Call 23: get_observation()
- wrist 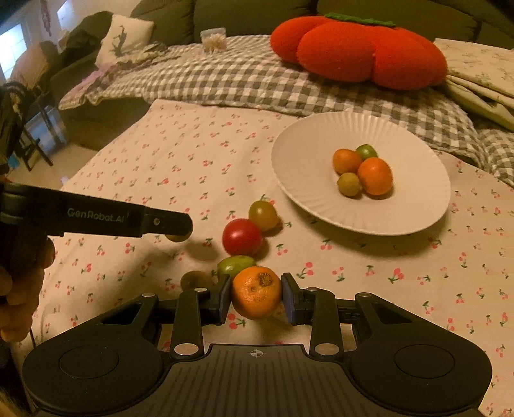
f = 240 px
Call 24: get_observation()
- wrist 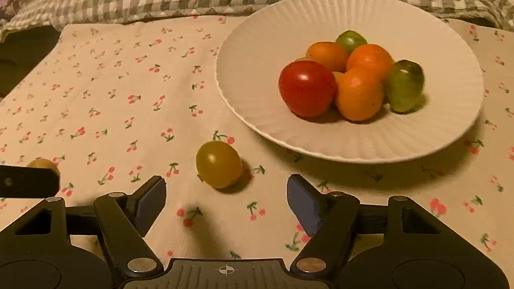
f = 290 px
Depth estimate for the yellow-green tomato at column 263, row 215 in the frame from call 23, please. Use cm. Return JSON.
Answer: {"value_cm": 23.2}
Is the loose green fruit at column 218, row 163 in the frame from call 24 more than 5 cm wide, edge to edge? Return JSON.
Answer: {"value": false}
